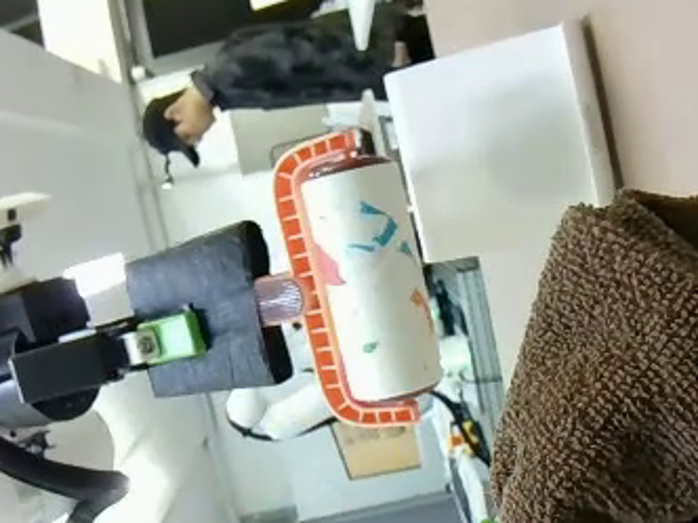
depth of the surface at <99, 118> = 5.021 meters
camera depth of the surface at <74, 257> = 4.048 meters
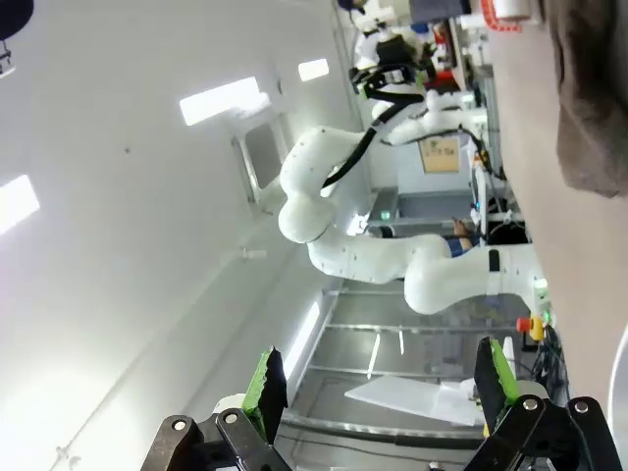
depth of the surface at <34, 159> = 1.272 meters
camera depth of the surface at <606, 278> = 0.222 meters
